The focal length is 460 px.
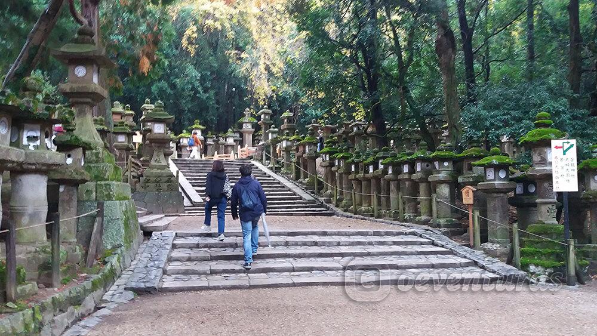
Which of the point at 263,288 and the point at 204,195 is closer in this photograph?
the point at 263,288

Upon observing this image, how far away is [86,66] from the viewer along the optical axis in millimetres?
7945

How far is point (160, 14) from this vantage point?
14.2 metres

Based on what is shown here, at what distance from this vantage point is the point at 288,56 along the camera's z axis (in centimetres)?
2247

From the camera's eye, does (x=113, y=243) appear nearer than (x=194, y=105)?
Yes

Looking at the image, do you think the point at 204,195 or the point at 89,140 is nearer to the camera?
the point at 89,140

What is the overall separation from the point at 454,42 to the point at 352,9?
3.91m

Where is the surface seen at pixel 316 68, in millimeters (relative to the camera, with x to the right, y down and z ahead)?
(630, -3544, 16578)

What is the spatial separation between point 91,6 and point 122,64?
1608 cm

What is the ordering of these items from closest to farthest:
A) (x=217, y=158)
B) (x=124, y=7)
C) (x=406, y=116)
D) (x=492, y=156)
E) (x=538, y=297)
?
(x=538, y=297), (x=492, y=156), (x=124, y=7), (x=406, y=116), (x=217, y=158)

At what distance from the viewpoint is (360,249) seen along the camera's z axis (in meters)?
8.99

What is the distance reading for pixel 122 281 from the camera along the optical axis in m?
6.78

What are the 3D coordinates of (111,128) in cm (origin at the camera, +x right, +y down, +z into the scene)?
(-631, -135, 1567)

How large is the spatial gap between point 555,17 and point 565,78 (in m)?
4.04

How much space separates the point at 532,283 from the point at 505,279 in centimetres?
44

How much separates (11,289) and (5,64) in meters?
10.6

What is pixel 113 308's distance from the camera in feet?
18.8

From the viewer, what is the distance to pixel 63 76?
75.7ft

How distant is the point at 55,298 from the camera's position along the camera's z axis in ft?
15.5

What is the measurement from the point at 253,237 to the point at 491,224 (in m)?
4.83

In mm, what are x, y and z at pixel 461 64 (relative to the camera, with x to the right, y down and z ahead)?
(6115, -3890, 17359)

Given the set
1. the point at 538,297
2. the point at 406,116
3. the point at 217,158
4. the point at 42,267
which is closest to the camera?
the point at 42,267

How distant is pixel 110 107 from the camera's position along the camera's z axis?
15898 mm
